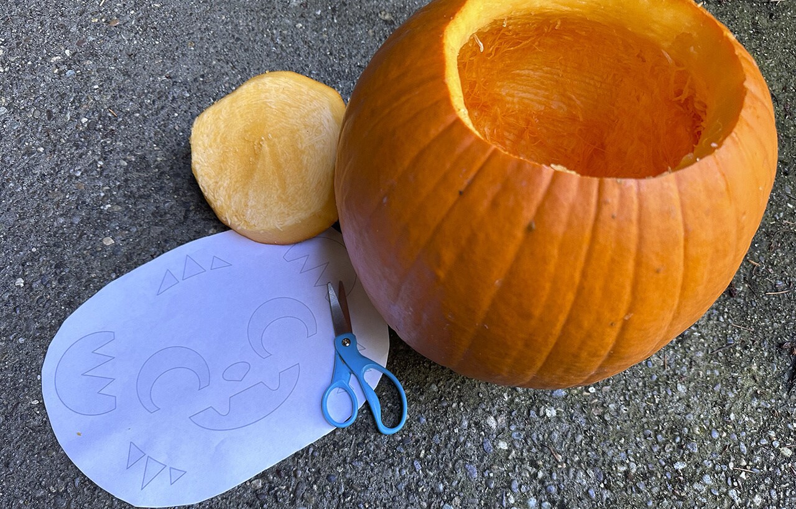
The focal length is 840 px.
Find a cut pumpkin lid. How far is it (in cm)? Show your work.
Position in the image: (270, 156)
Edges: (263, 241), (278, 73)
Size in pixels = sqrt((278 - 263)^2 + (241 - 73)^2) = 169 px
Real size: about 14.7 cm
Depth = focal length * real size / size in pixels = 840 * 14.7 / 169 = 73.1 cm
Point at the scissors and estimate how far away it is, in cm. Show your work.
Position in the image: (354, 366)
Edges: (327, 284), (381, 432)
Size in pixels = sqrt((381 - 327)^2 + (432 - 284)^2) = 158 px
Real size: about 12.8 cm
Depth = focal length * real size / size in pixels = 840 * 12.8 / 158 = 68.1 cm
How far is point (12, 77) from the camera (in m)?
0.82
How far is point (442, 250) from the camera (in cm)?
54.8
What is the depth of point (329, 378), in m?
0.68
